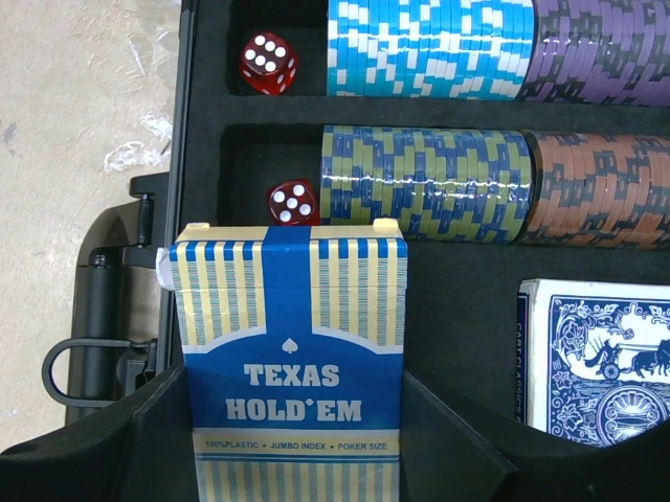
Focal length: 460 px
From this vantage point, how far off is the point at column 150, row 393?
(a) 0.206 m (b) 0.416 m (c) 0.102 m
c
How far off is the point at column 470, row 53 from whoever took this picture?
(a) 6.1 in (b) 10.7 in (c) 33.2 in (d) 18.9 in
a
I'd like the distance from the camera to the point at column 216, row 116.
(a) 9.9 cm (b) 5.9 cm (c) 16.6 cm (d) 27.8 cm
c
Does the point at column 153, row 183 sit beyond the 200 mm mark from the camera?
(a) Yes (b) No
b
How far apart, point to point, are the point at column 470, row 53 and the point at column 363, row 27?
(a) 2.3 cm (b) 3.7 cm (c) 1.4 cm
b
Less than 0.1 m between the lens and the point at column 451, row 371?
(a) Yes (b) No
b
